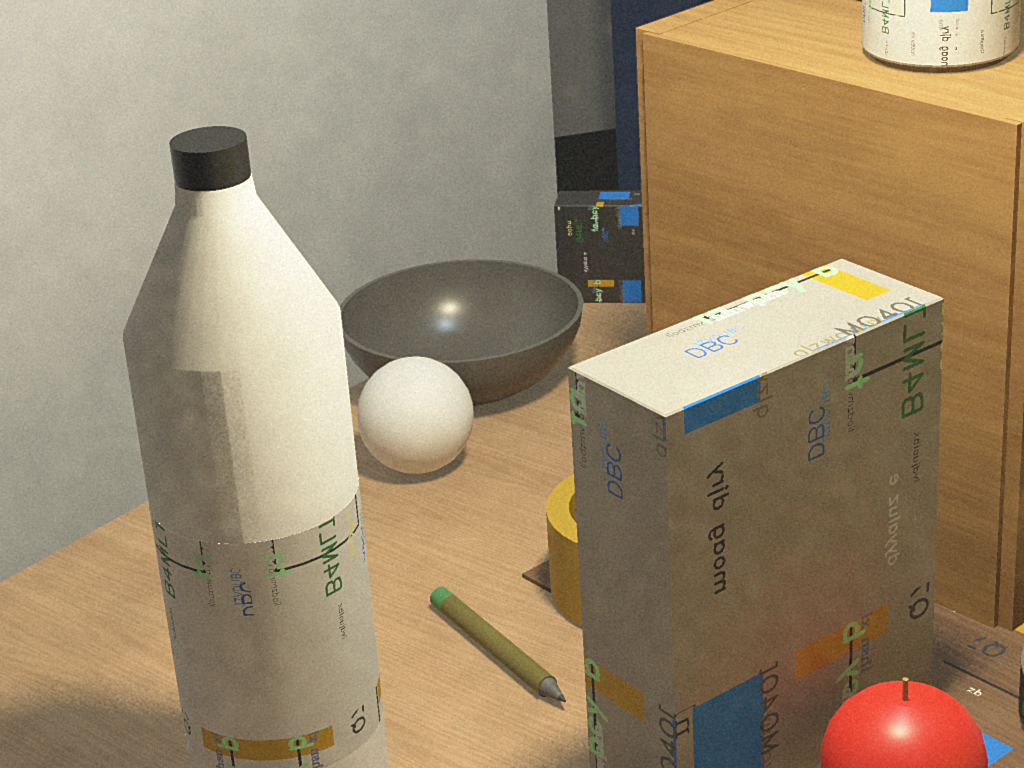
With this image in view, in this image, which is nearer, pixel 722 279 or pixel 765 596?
pixel 765 596

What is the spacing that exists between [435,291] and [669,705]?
1.771 ft

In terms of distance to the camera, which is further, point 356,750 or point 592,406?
point 356,750

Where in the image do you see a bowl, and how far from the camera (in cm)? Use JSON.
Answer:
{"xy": [466, 322], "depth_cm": 136.6}

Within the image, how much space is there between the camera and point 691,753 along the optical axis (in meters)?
0.89

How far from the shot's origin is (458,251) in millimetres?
1586

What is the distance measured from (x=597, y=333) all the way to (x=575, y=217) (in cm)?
7.9

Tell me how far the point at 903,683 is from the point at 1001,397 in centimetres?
17.2

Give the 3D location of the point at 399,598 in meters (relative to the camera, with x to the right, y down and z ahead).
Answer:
(-0.058, 0.111, 1.101)

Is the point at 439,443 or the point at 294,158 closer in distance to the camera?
the point at 439,443

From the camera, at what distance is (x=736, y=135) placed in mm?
1051

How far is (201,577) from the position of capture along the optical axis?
86.6 centimetres

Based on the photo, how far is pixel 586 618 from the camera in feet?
2.98

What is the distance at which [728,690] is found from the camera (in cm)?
89.2

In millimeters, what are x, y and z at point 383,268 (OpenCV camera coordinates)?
(-92, -83, 1524)

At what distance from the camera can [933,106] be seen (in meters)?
0.95

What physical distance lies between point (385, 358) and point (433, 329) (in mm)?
120

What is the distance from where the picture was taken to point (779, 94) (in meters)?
1.02

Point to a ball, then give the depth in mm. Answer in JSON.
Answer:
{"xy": [415, 415], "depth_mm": 1180}
